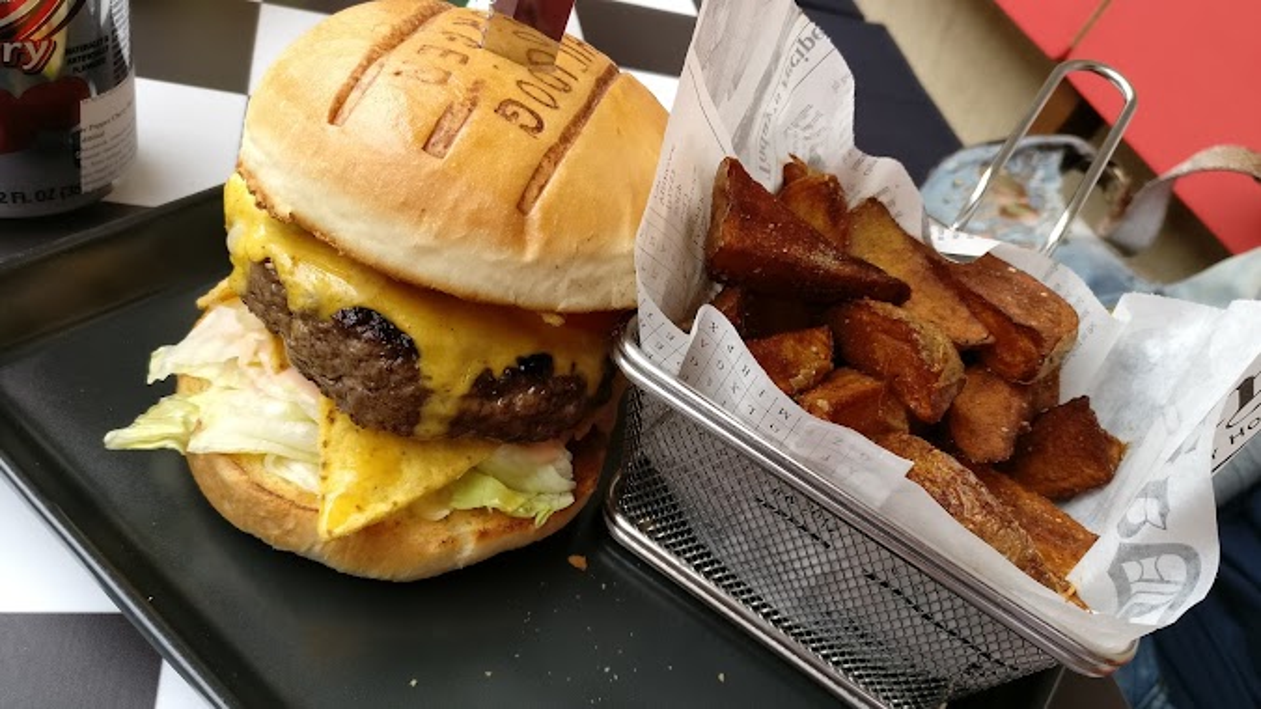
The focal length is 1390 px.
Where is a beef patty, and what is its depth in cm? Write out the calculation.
Location: (396, 374)
Edge pixels: (247, 306), (579, 422)
Apparent span = sqrt((579 - 247)**2 + (422 - 306)**2) = 352 px
True span ~ 9.3 cm
Depth = focal length * true span / apparent span = 1390 * 9.3 / 352 = 36.7 cm
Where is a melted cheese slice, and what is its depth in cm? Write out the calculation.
Location: (407, 306)
Edge pixels: (228, 228), (594, 392)
Apparent span = sqrt((594 - 228)**2 + (392 - 228)**2) = 401 px
True span ~ 10.6 cm
Depth = focal length * true span / apparent span = 1390 * 10.6 / 401 = 36.7 cm
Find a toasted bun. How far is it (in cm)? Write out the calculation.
Location: (385, 538)
Edge pixels: (202, 493), (568, 523)
Apparent span = sqrt((568 - 202)**2 + (523 - 493)**2) = 367 px
True span ~ 9.8 cm
Depth = focal length * true span / apparent span = 1390 * 9.8 / 367 = 37.1 cm
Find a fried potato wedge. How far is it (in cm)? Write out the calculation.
Location: (782, 249)
Edge pixels: (713, 211), (900, 301)
Apparent span = sqrt((900 - 713)**2 + (301 - 211)**2) = 208 px
True span ~ 5.5 cm
Depth = focal length * true span / apparent span = 1390 * 5.5 / 208 = 36.8 cm
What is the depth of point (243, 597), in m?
0.36
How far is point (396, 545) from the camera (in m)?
0.37
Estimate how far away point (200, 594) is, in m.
0.36
